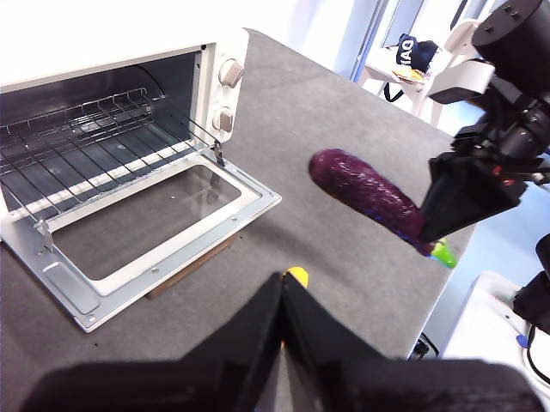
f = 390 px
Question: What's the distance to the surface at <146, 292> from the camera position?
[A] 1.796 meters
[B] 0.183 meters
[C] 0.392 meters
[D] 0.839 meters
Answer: [C]

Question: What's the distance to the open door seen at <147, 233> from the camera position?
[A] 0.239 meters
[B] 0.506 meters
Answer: [B]

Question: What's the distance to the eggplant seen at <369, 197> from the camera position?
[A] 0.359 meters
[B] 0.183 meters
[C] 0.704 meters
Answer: [A]

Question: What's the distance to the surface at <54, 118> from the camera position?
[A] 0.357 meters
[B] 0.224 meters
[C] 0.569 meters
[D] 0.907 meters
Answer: [C]

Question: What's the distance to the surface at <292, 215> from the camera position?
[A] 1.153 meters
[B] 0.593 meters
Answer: [B]

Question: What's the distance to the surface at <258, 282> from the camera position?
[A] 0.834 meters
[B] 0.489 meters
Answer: [B]

